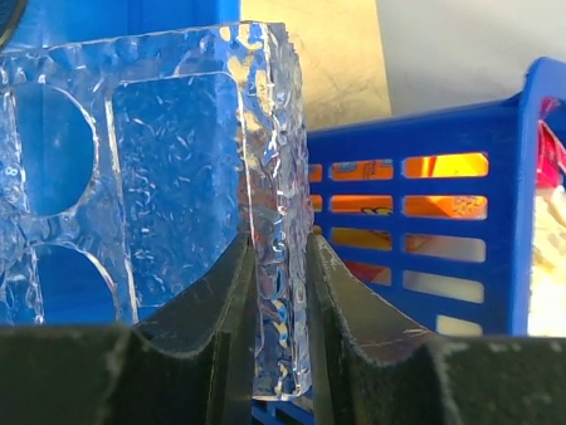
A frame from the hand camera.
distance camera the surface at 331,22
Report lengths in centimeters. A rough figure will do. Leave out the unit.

39

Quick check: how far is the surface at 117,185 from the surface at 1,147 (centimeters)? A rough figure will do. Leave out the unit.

4

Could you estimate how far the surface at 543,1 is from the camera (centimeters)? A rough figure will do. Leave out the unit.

38

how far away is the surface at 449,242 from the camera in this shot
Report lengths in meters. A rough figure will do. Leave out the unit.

0.19

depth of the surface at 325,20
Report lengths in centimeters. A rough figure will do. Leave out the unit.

38

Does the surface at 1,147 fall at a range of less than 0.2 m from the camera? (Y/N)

Y

